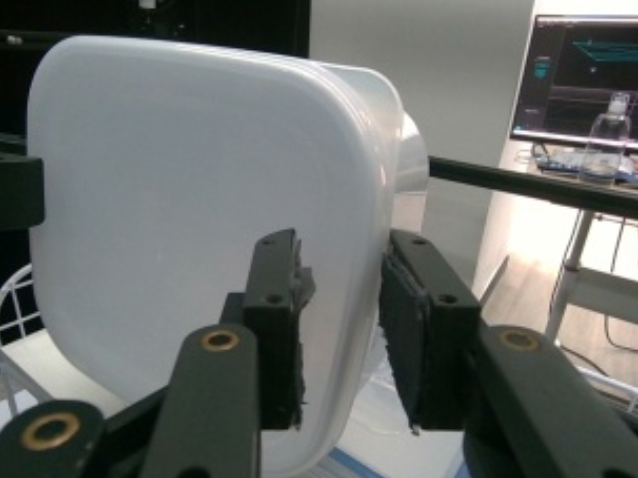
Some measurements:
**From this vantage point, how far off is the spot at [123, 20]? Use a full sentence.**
The spot at [123, 20] appears at a camera distance of 118.1 cm.

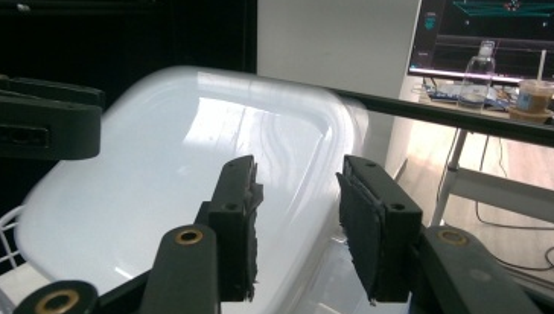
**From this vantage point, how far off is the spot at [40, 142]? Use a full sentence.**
The spot at [40, 142] appears at a camera distance of 13.3 cm.

